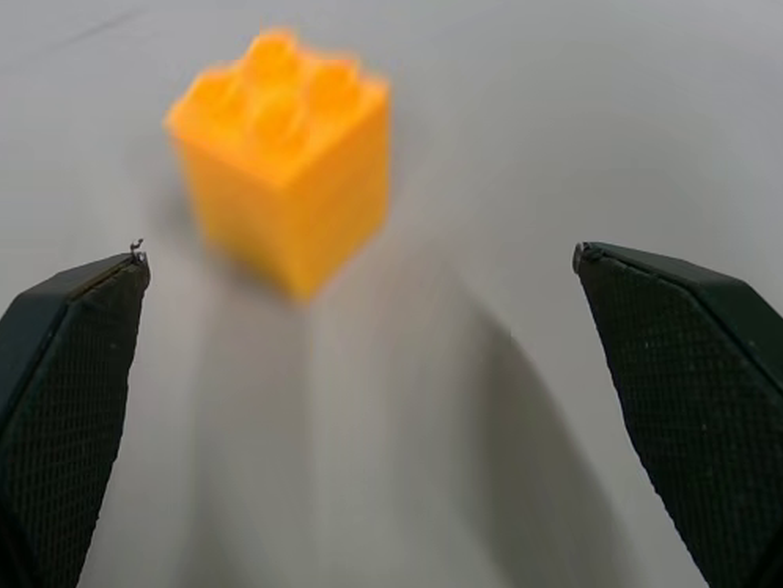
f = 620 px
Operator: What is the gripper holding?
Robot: The gripper isn't holding anything.
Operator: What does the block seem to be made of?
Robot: Smooth plastic
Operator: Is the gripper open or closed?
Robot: The gripper is open.
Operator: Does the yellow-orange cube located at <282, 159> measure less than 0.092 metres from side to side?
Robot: Yes.
